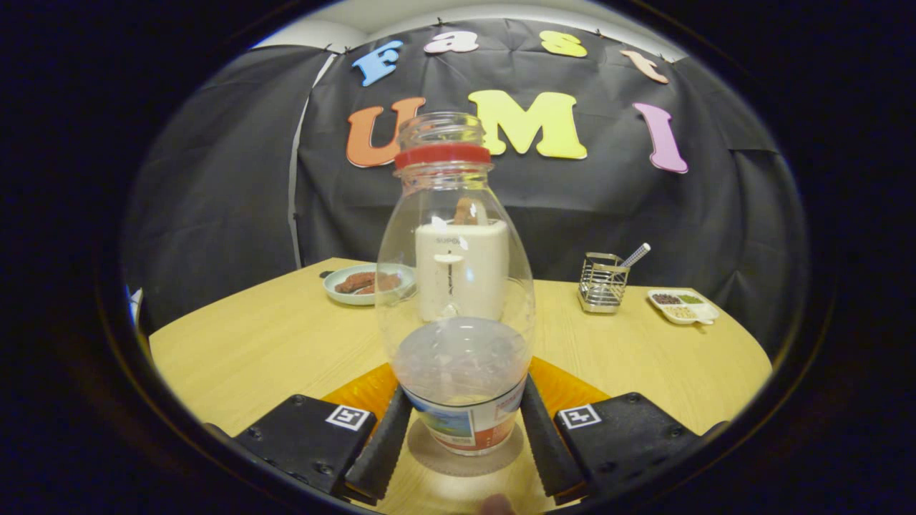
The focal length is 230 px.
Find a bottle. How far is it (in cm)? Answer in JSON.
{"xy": [456, 305], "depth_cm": 7.5}
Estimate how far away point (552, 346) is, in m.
0.260
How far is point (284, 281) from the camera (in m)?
0.511
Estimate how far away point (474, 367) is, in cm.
7.7
